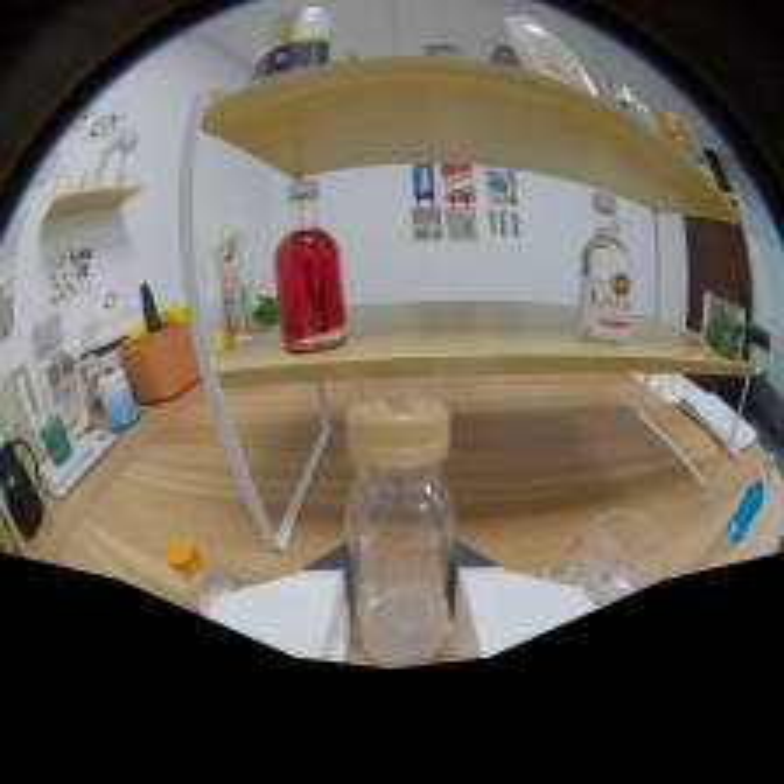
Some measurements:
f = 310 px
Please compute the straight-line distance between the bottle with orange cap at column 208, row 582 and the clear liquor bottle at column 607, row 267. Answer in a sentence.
The segment joining the bottle with orange cap at column 208, row 582 and the clear liquor bottle at column 607, row 267 has a length of 10.9 inches.
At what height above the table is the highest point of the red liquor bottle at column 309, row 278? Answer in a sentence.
Measured up from the table, the highest point of the red liquor bottle at column 309, row 278 is at 9.9 inches.
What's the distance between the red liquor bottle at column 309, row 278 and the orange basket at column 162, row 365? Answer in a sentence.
The red liquor bottle at column 309, row 278 and the orange basket at column 162, row 365 are 21.5 inches apart.
